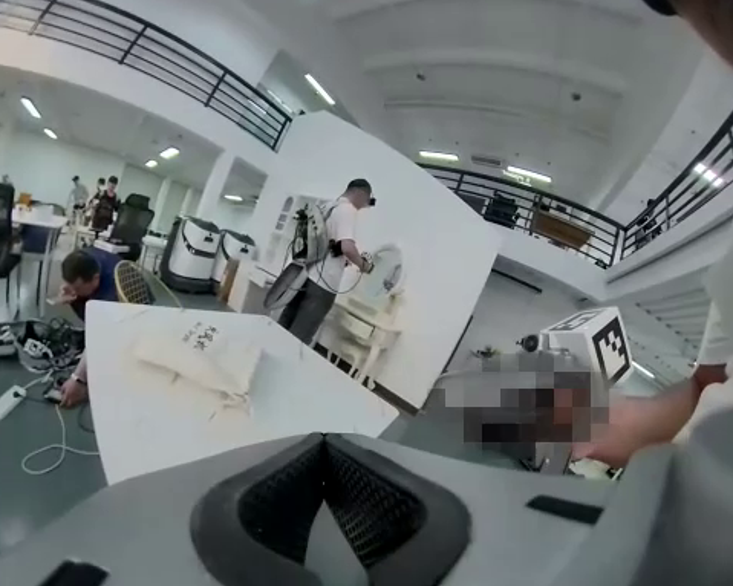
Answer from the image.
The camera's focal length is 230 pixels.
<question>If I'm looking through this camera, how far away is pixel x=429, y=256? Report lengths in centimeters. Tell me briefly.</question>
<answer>260 cm.</answer>
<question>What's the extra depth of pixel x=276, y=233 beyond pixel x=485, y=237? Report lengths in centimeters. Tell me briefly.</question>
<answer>Pixel x=276, y=233 sits 92 cm further back.</answer>
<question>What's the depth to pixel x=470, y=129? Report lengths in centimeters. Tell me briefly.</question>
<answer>Around 548 cm.</answer>
